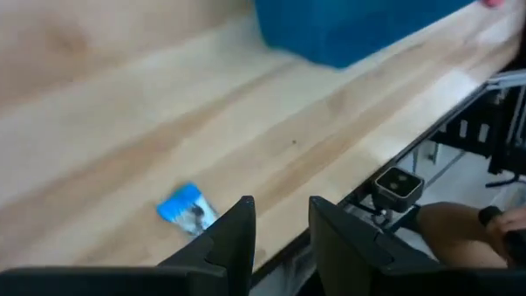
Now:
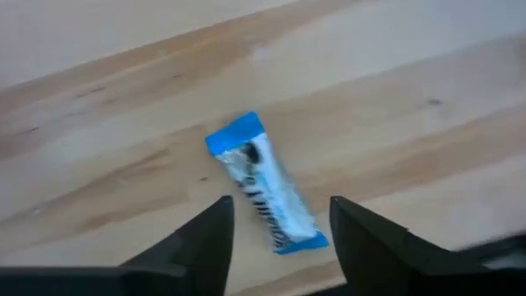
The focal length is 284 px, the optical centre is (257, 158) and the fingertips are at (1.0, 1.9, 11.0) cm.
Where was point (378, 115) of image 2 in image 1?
[264, 158]
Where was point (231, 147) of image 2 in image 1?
[181, 211]
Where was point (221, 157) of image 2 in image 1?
[174, 220]
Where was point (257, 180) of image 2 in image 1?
[204, 226]
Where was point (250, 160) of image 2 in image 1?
[196, 215]
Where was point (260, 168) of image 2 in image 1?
[203, 218]
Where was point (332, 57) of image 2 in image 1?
[232, 131]
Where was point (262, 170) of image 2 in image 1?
[205, 218]
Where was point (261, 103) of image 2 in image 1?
[191, 173]
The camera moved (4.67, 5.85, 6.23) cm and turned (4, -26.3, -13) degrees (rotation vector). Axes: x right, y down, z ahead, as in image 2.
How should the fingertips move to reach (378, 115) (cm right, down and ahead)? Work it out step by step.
Match in image 1: (264, 158)
Lens distortion: small
Corrected for the turn = (264, 158) rotated by (-4, 26.3, 13) degrees = (402, 197)
Disparity in y = 197 − 115 = 82 px
Pixels from centre = 197 − 158 = 39 px
Depth = (focal length × move down − pixels from centre × move ahead) ÷ disparity = (284 × 5.85 − 39 × 6.23) ÷ 82 = (1661.4 − 242.97) ÷ 82 = 1418.43 ÷ 82 = 17.3 cm
Right of the camera = (x − centre x) × depth ÷ focal length = (378 − 257) × 17.3 ÷ 284 = 7.4 cm
Down from the camera = (y − centre y) × depth ÷ focal length = (115 − 158) × 17.3 ÷ 284 = -2.6 cm
From the fingertips = (right, down, depth) − fingertips = (7.4, -2.6, 17.3) − (1.0, 1.9, 11.0) = (6.4, -4.5, 6.3) cm
Is that point where the fingertips would close? no
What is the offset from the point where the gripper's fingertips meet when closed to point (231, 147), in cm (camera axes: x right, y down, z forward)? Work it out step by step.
Match in image 1: (181, 211)
Lens distortion: small
Corrected for the turn = (181, 211) rotated by (-4, 26.3, 13) degrees = (300, 227)
Disparity in y = 227 − 147 = 80 px
Pixels from centre = 227 − 158 = 69 px
Depth = (focal length × move down − pixels from centre × move ahead) ÷ disparity = (284 × 5.85 − 69 × 6.23) ÷ 80 = (1661.4 − 429.87) ÷ 80 = 1231.53 ÷ 80 = 15.4 cm
Right of the camera = (x − centre x) × depth ÷ focal length = (231 − 257) × 15.4 ÷ 284 = -1.4 cm
Down from the camera = (y − centre y) × depth ÷ focal length = (147 − 158) × 15.4 ÷ 284 = -0.6 cm
From the fingertips = (right, down, depth) − fingertips = (-1.4, -0.6, 15.4) − (1.0, 1.9, 11.0) = (-2.4, -2.5, 4.4) cm
Is that point where the fingertips would close? no
